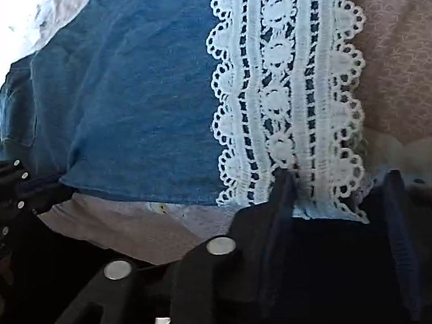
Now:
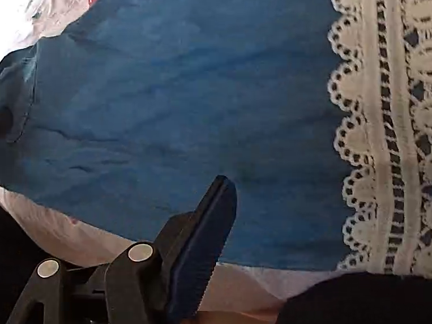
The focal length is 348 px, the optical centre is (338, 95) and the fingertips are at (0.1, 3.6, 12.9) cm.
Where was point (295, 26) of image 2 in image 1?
[192, 31]
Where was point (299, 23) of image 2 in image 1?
[195, 28]
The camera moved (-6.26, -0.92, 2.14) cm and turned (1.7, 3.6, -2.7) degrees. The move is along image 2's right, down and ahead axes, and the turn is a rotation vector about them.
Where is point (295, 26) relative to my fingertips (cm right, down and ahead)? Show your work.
Match in image 1: (192, 31)
Lens distortion: too large to triangulate
Depth ≈ 14.8 cm
Right of the camera = (x − centre x) × depth ÷ focal length = (295 − 338) × 14.8 ÷ 348 = -1.8 cm
Down from the camera = (y − centre y) × depth ÷ focal length = (26 − 95) × 14.8 ÷ 348 = -2.9 cm
Offset = (right, down, depth) − fingertips = (-1.8, -2.9, 14.8) − (0.1, 3.6, 12.9) = (-1.9, -6.5, 1.9) cm
If I closed now, would that point be between the fingertips? no
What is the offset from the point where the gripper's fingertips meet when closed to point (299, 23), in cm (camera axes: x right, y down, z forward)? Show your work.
Match in image 1: (195, 28)
Lens distortion: too large to triangulate
Depth ≈ 14.7 cm
Right of the camera = (x − centre x) × depth ÷ focal length = (299 − 338) × 14.7 ÷ 348 = -1.6 cm
Down from the camera = (y − centre y) × depth ÷ focal length = (23 − 95) × 14.7 ÷ 348 = -3.0 cm
Offset = (right, down, depth) − fingertips = (-1.6, -3.0, 14.7) − (0.1, 3.6, 12.9) = (-1.7, -6.6, 1.8) cm
If I closed now, would that point be between the fingertips? no
